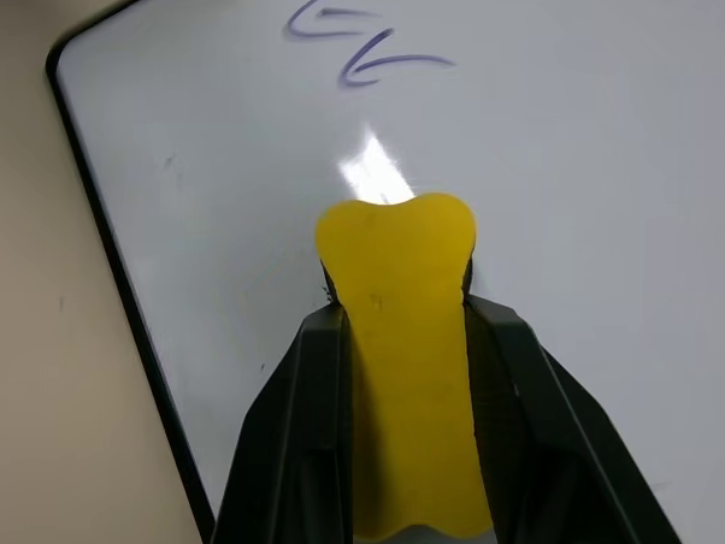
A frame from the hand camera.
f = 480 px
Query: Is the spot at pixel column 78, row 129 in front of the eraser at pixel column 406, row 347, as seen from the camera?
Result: no
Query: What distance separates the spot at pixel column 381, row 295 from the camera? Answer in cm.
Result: 9.6 centimeters
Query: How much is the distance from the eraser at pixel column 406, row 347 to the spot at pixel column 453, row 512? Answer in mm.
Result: 30 millimeters
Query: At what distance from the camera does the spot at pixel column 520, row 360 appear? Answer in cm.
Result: 7.2 centimeters
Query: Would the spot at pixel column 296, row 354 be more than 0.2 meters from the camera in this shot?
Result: no
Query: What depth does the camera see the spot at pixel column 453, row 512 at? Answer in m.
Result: 0.083 meters
